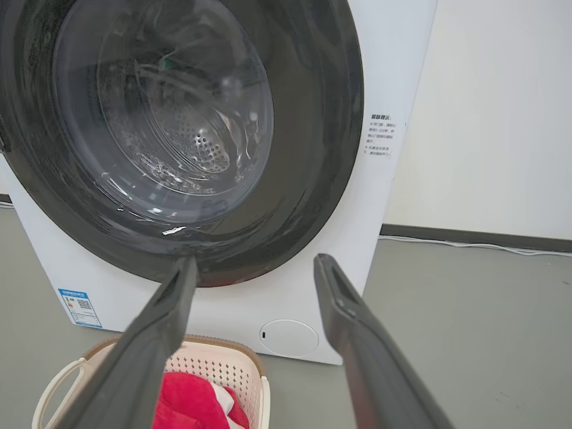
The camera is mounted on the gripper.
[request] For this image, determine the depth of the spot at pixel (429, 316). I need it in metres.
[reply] about 0.718 metres
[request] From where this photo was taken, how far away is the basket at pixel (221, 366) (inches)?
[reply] about 19.0 inches
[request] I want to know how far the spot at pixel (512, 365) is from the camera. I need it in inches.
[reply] about 24.3 inches
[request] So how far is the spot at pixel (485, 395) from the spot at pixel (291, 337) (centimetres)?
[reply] about 36.5 centimetres
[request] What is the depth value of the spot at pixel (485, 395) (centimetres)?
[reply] about 56.5 centimetres
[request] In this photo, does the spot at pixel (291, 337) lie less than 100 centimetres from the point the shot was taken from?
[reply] yes
